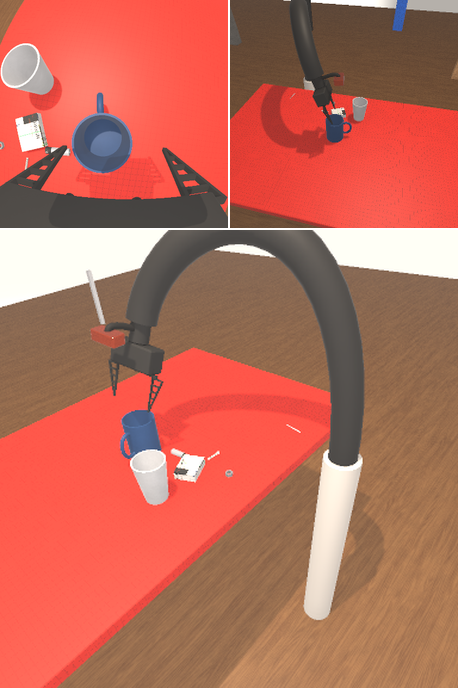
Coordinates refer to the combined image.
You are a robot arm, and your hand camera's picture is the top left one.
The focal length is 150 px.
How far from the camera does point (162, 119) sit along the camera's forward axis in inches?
12.03

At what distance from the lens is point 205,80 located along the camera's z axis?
321 millimetres

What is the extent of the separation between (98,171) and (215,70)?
0.369 metres

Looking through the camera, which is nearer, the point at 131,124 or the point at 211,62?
the point at 131,124

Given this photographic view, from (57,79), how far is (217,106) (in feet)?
1.252

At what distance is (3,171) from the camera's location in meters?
0.274

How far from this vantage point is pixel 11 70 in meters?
0.216

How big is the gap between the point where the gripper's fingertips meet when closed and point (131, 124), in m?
0.149

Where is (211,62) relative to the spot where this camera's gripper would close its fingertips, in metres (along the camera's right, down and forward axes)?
(0.254, -0.176, 0.170)

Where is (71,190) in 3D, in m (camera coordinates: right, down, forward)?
(-0.091, 0.158, 0.282)

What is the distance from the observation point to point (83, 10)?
317 millimetres

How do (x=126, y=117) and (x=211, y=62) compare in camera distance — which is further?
(x=211, y=62)

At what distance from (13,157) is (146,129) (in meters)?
0.299

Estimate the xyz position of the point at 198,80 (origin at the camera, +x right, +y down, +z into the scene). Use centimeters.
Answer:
(20.0, -8.1, 31.9)

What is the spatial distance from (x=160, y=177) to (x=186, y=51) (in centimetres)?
30.3

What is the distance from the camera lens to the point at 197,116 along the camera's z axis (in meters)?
0.311

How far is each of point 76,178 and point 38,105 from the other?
0.169m

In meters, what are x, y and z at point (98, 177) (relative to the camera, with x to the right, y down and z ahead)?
(-0.032, 0.129, 0.288)

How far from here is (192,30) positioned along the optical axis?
13.07 inches

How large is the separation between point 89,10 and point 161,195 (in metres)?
0.472

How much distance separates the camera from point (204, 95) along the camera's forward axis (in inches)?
12.49

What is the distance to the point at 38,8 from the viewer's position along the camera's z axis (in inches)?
12.27
